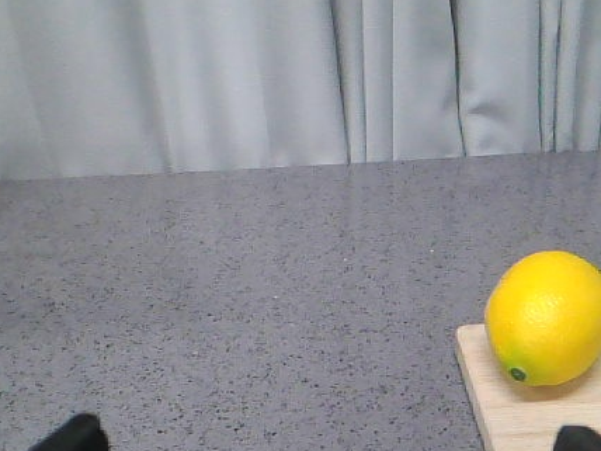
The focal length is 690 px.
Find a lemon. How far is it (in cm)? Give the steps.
Pixel: (549, 309)
Endpoints: (517, 380), (578, 257)
Size in the image = sqrt((578 - 517)^2 + (380 - 257)^2) = 137 px
Actual size ≈ 8.0 cm
Depth = focal length * actual size / size in the image = 690 * 8.0 / 137 = 40.3 cm
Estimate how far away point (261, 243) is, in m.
0.594
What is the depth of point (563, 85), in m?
0.691
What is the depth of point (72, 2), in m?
0.641
